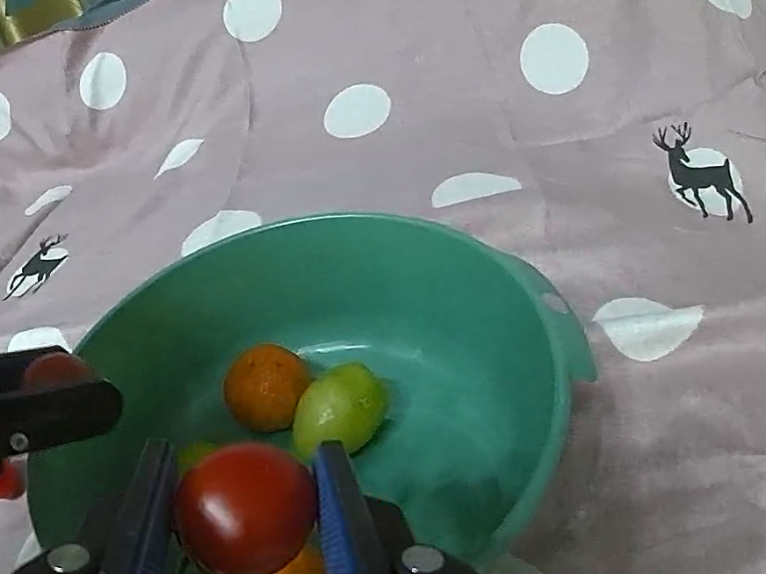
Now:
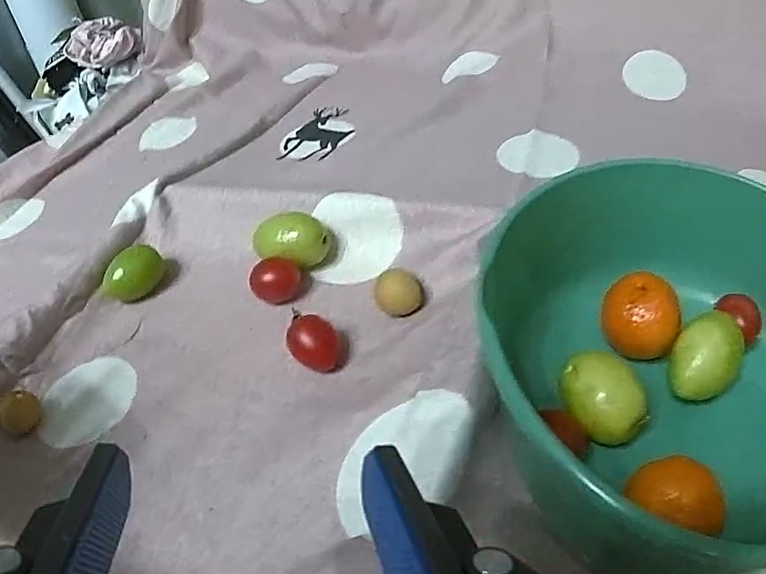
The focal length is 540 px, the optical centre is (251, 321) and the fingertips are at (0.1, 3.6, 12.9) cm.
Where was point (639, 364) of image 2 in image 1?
[272, 435]
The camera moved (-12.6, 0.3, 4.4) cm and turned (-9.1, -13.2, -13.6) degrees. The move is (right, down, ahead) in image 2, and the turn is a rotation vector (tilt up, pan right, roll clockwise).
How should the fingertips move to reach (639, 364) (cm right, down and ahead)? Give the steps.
Same point in image 1: (272, 435)
Lens distortion: too large to triangulate
Depth by eye ≈ 21.4 cm
Right of the camera ≈ 19.0 cm
Down from the camera ≈ 2.1 cm
From the fingertips = (right, down, depth) - fingertips = (19.0, 2.1, 21.4) - (0.1, 3.6, 12.9) = (18.9, -1.5, 8.5) cm
Between the fingers? no
